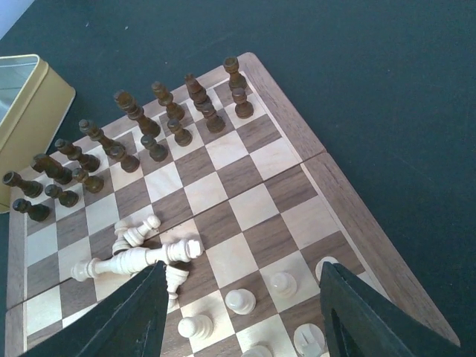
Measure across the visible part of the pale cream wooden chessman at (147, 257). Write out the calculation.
Actual span: about 10.0 cm
Edge pixels: (72, 274), (201, 245)
Span in the image = sqrt((201 - 72)^2 + (274 - 245)^2) = 132 px
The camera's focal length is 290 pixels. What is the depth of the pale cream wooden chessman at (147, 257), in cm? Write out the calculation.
Depth = focal length * actual span / span in the image = 290 * 10.0 / 132 = 22.0 cm
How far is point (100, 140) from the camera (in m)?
0.258
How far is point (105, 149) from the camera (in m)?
0.268
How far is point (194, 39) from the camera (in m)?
0.369
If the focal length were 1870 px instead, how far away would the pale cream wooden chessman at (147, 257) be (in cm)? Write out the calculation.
Depth = focal length * actual span / span in the image = 1870 * 10.0 / 132 = 141.7 cm
